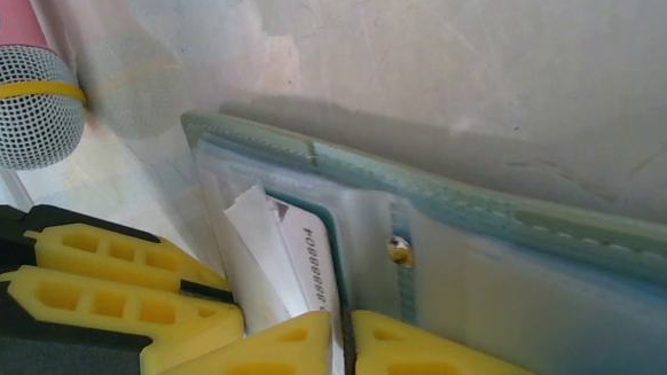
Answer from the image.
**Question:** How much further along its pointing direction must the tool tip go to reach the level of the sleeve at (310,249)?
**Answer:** 15 mm

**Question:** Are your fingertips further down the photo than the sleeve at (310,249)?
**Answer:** yes

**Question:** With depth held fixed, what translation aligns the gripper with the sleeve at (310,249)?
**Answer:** left: 7 mm, up: 11 mm

